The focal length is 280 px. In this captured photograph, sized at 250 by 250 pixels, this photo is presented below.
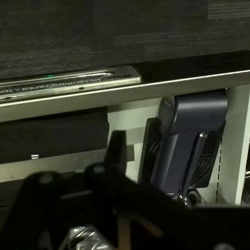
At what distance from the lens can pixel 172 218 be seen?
7.9 cm

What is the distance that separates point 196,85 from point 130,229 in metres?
0.300

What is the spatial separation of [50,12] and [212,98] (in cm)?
88.9

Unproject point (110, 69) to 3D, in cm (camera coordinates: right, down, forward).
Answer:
(-1.9, -7.3, 38.3)

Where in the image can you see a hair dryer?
(175, 151)

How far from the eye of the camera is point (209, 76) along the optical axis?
36.9cm

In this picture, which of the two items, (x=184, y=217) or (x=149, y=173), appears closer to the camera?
(x=184, y=217)

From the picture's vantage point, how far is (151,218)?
0.080 meters

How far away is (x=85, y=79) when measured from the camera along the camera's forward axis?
36.1 cm

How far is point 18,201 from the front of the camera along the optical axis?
9.7cm

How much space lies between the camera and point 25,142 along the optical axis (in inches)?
14.10

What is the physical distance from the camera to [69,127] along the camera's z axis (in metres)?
0.362

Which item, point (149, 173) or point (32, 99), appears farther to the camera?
point (149, 173)

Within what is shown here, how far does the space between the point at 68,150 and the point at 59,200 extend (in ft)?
0.910

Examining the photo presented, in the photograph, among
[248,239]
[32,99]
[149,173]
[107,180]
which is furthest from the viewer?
[149,173]

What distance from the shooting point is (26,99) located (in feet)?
1.063

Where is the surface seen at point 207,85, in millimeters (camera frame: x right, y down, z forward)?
(111, -53, 372)
